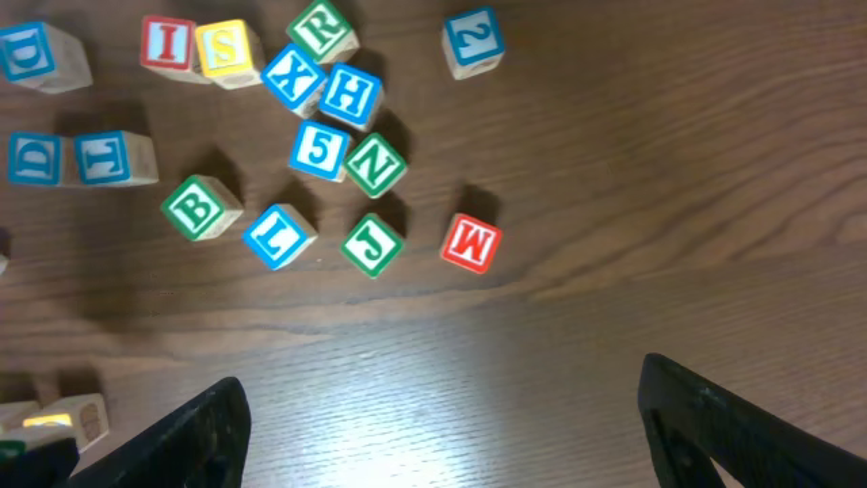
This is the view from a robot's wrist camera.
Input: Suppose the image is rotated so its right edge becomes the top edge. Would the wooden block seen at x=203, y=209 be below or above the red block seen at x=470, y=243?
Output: Below
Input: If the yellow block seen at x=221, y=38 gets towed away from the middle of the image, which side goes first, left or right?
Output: Left
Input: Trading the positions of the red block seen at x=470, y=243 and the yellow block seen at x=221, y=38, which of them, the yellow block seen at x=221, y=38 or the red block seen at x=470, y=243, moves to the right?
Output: The yellow block
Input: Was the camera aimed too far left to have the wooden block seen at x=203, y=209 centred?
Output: No
